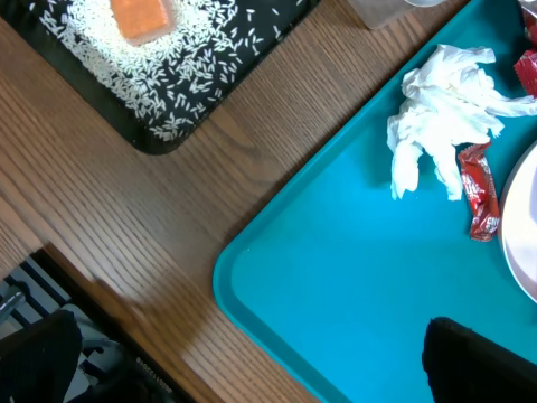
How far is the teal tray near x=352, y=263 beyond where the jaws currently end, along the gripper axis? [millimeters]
193 mm
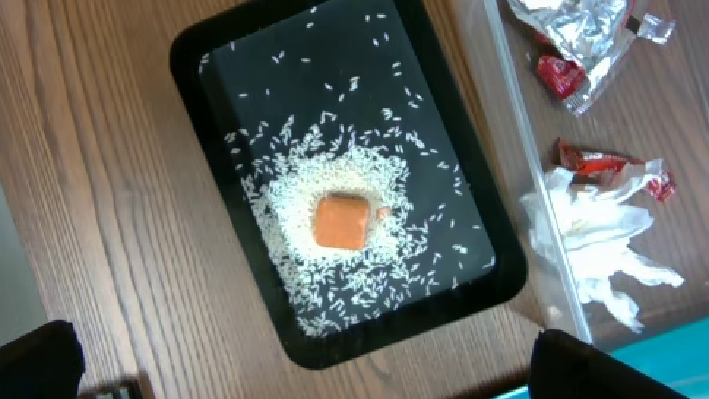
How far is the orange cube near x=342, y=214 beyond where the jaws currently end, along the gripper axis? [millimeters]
237 mm
